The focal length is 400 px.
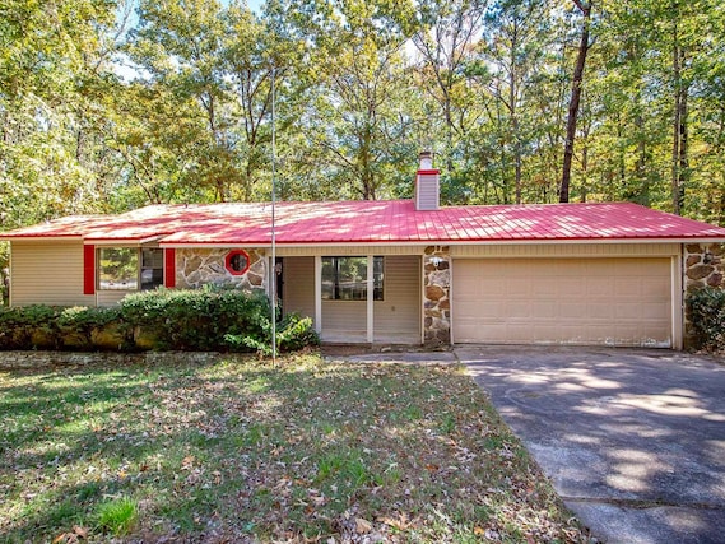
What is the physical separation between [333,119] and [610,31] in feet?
34.1

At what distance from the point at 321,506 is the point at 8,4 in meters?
12.1

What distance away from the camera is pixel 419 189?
10.6 m

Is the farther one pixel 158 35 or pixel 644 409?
pixel 158 35

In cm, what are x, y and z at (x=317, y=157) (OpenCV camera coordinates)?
(-199, -511, 1775)

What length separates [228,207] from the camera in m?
12.0

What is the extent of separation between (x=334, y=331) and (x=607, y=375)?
5667mm

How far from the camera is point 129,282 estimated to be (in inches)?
368

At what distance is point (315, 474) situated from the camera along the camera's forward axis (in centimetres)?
305

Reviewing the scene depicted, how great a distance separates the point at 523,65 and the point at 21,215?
18624 mm

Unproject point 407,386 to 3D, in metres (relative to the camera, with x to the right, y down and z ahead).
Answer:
(0.60, 1.54, 5.35)

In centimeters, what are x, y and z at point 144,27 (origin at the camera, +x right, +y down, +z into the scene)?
(-894, -1003, 1632)

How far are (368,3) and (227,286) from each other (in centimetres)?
1405

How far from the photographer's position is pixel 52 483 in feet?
9.67

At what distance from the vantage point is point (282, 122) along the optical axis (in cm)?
1721

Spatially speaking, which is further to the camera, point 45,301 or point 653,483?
point 45,301

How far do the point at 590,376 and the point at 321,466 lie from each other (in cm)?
446

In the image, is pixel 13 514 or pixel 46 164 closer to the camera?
pixel 13 514

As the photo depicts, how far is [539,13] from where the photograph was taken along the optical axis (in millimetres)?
15577

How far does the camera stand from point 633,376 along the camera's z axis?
574 cm

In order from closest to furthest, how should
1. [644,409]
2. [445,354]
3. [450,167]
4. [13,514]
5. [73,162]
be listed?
[13,514], [644,409], [445,354], [73,162], [450,167]

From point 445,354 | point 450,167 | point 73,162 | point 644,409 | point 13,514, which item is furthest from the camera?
point 450,167

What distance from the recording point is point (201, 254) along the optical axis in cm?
881
